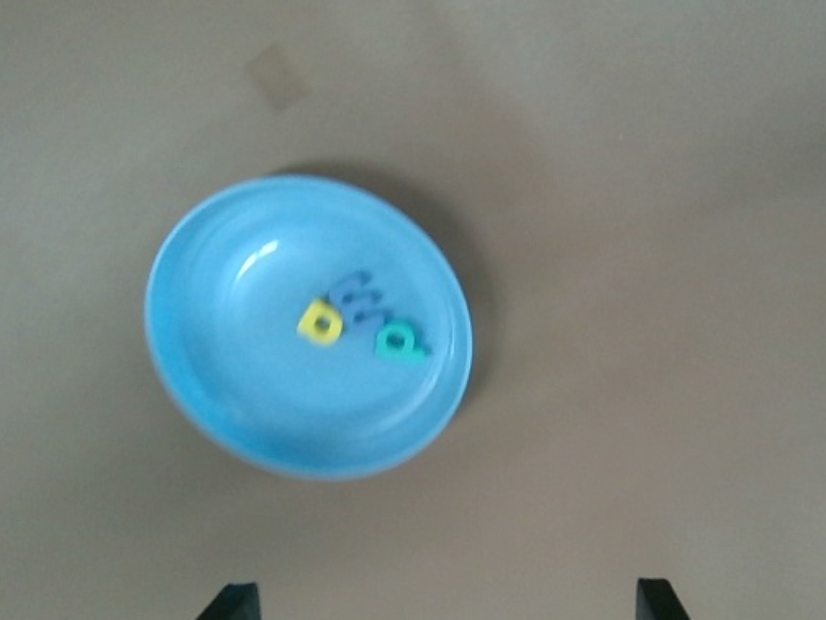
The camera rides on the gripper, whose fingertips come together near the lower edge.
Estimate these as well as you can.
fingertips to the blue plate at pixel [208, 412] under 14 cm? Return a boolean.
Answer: False
